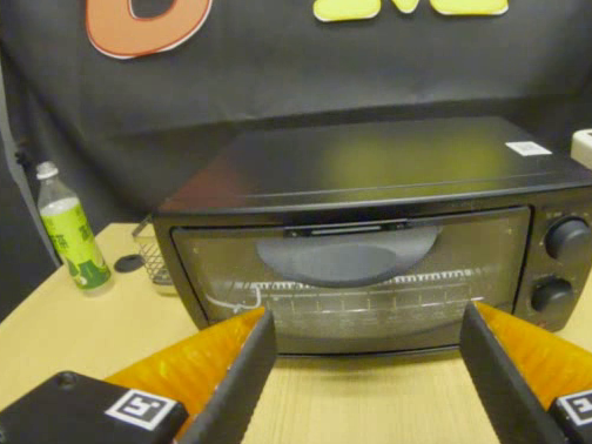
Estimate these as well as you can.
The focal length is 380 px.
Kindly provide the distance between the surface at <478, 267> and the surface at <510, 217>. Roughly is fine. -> 49 mm
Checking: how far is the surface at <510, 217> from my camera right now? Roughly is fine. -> 229 mm
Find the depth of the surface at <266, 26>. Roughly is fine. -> 556 mm
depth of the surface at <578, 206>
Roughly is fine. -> 214 mm
